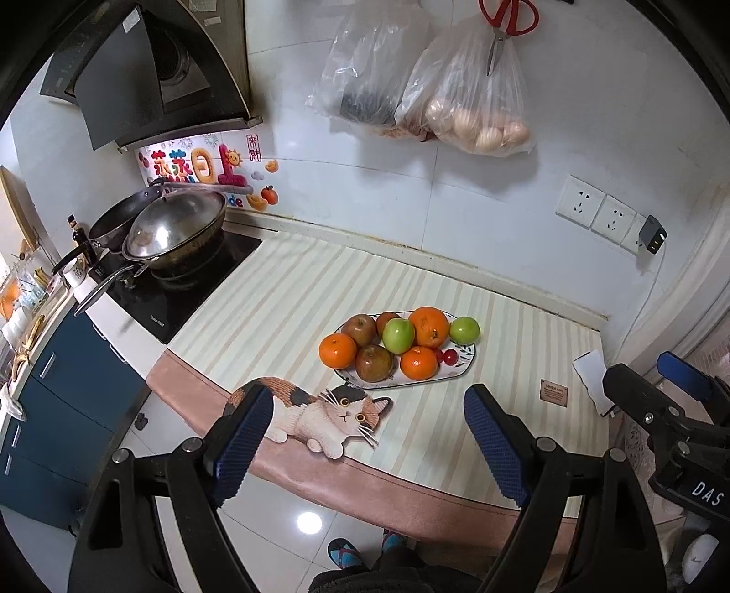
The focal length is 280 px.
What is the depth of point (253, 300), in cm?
61.3
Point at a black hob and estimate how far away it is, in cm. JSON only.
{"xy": [160, 303], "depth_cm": 59.4}
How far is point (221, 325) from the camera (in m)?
0.564
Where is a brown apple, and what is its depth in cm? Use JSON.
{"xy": [361, 328], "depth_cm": 48.6}
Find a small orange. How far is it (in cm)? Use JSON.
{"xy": [338, 349], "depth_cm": 44.9}
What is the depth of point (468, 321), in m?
0.490
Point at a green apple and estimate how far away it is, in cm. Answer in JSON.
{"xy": [399, 334], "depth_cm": 45.6}
